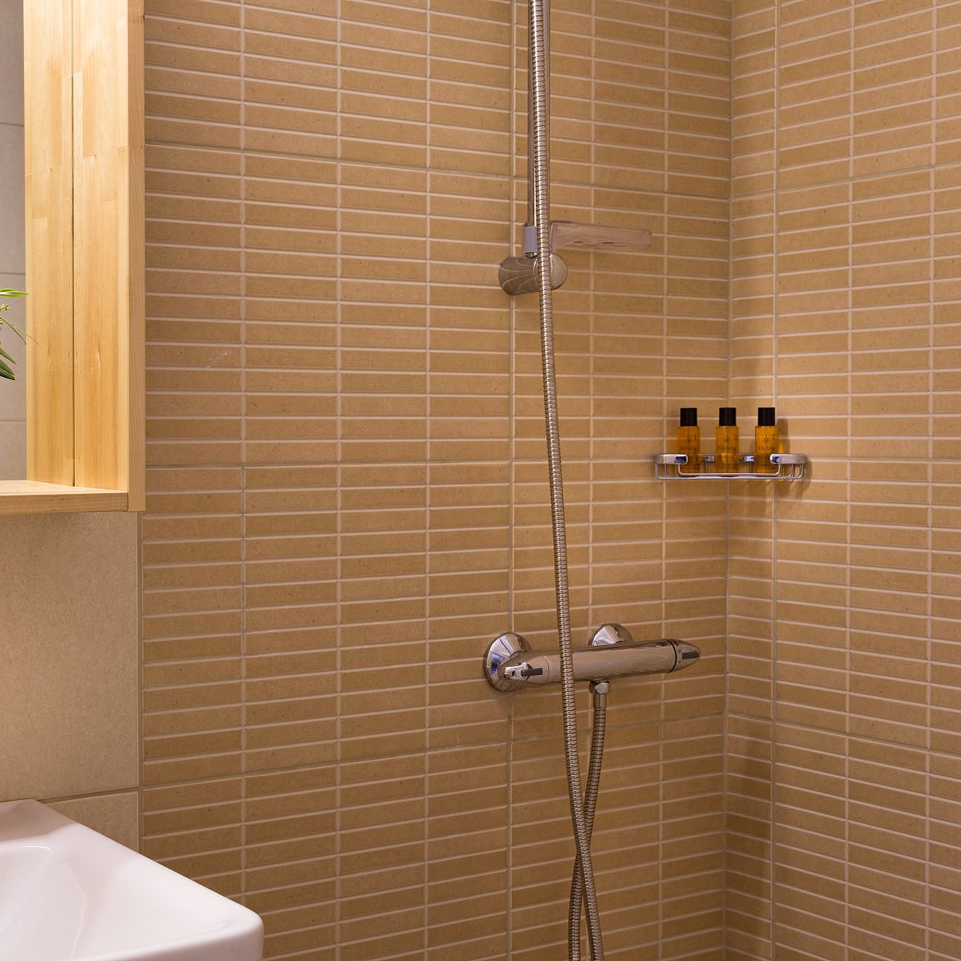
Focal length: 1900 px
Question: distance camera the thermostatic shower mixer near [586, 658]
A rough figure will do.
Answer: 218 centimetres.

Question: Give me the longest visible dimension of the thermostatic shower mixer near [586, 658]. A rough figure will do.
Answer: 25 centimetres.

